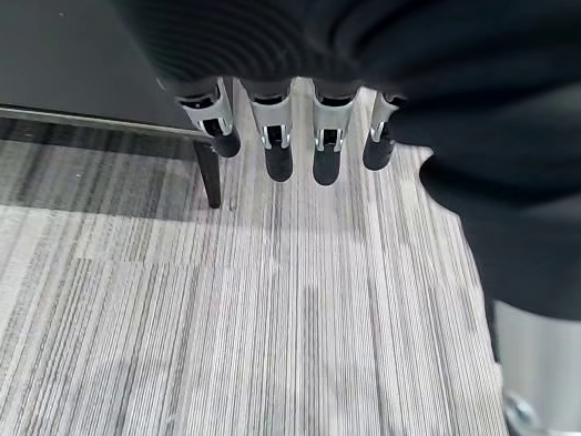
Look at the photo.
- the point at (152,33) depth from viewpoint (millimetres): 74
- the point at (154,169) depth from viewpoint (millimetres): 732
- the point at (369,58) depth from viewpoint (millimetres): 64
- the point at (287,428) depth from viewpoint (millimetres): 564
